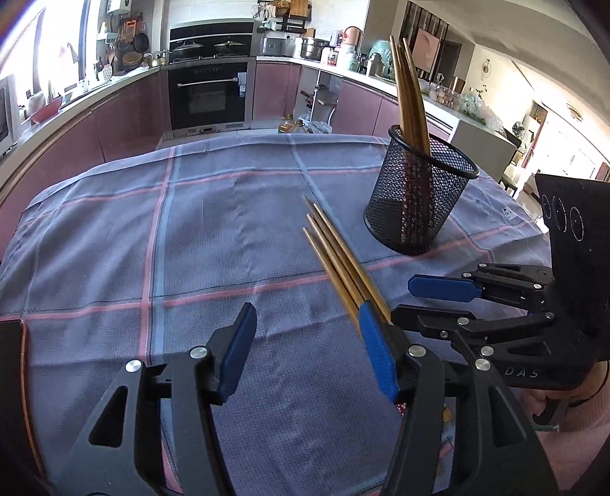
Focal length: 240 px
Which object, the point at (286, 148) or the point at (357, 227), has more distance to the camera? The point at (286, 148)
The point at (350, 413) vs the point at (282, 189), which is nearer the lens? The point at (350, 413)
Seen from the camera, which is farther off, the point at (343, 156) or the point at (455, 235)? The point at (343, 156)
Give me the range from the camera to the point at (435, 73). Around 2.652 m
